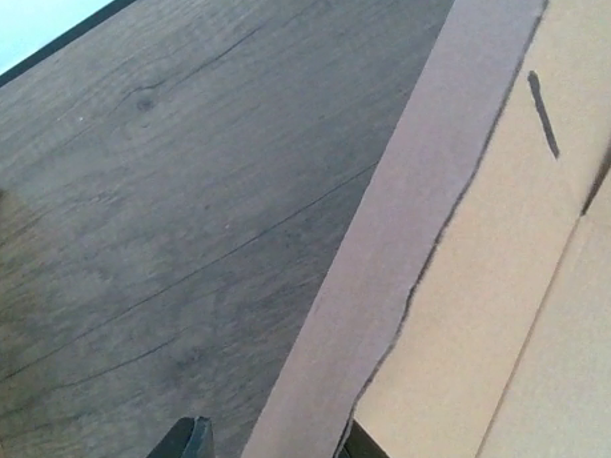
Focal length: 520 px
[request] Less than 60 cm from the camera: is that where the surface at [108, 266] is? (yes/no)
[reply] Yes.
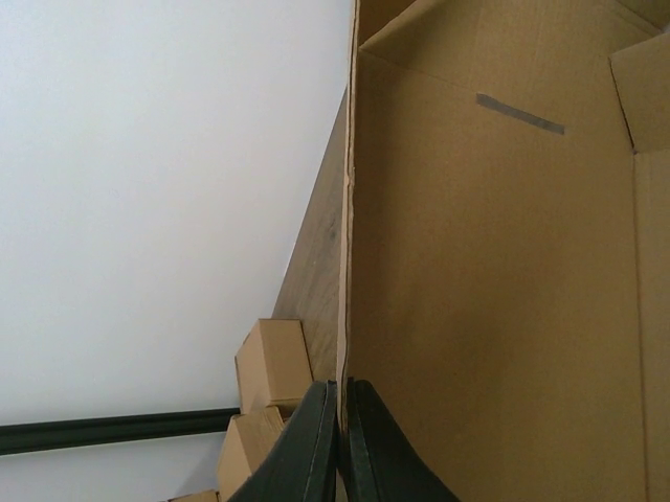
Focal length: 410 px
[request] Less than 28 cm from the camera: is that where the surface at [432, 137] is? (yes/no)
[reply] Yes.
